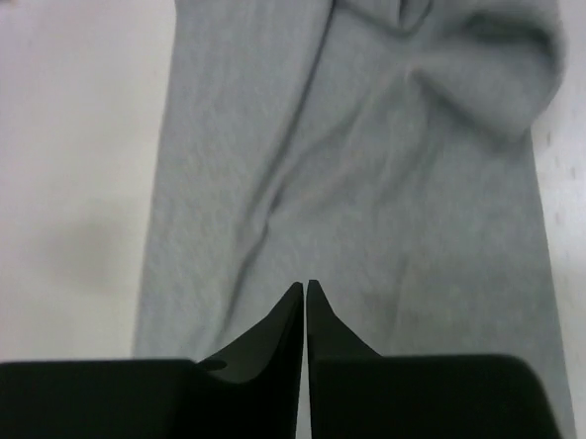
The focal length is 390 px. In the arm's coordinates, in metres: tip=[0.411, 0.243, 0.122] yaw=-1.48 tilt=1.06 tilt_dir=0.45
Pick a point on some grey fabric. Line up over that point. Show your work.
Grey fabric: pixel (346, 148)
Spot straight below the gripper: (399, 283)
Gap right in the picture ≈ -0.030 m
Gap up in the picture ≈ 0.087 m
Picture right, in the arm's axes = (cos(yaw), sin(yaw)) = (cos(-1.48), sin(-1.48)) = (0.091, -0.996)
Picture up, in the arm's axes = (-sin(yaw), cos(yaw)) = (0.996, 0.091)
Move = gap right · picture right + gap up · picture up = -0.030 · (0.091, -0.996) + 0.087 · (0.996, 0.091) = (0.084, 0.038) m
Target = tip + move = (0.411, 0.243) + (0.084, 0.038) = (0.495, 0.281) m
Length of the move = √(0.084² + 0.038²) = 0.092 m
Already lined up (within 0.02 m)? 0.092 ≥ 0.02, so no
